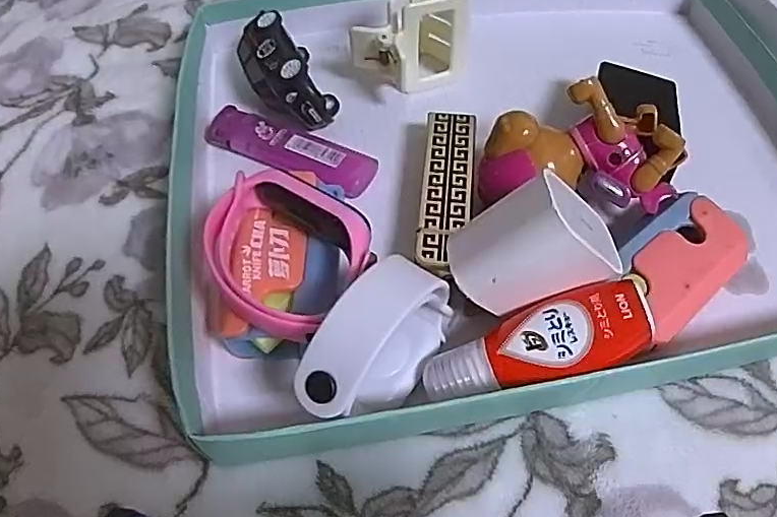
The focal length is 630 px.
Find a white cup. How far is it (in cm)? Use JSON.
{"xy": [539, 247], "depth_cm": 18.4}
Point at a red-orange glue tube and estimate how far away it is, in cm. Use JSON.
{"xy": [554, 343], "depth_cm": 18.9}
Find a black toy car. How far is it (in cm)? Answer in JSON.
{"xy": [285, 69], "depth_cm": 24.6}
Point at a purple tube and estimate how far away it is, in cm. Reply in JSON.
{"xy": [295, 145], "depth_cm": 25.2}
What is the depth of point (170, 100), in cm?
28.7
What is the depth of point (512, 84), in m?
0.286
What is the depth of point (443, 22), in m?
0.255
